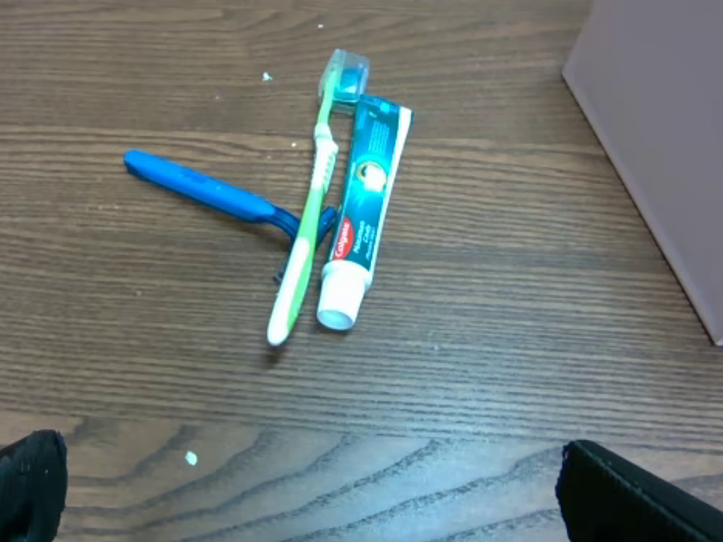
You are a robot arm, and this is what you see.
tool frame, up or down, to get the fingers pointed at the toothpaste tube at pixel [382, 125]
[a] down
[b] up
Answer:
b
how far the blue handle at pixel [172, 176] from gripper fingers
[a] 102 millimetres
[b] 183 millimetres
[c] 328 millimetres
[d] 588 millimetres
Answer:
b
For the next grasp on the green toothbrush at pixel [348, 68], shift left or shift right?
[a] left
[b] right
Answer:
b
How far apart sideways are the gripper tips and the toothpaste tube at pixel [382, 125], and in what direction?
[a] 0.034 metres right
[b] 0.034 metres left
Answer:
a
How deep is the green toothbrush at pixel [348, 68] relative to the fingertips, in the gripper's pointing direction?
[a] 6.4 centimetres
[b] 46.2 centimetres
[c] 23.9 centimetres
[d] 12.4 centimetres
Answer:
c
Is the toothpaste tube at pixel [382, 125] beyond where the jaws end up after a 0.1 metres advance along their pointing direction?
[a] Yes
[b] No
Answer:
a
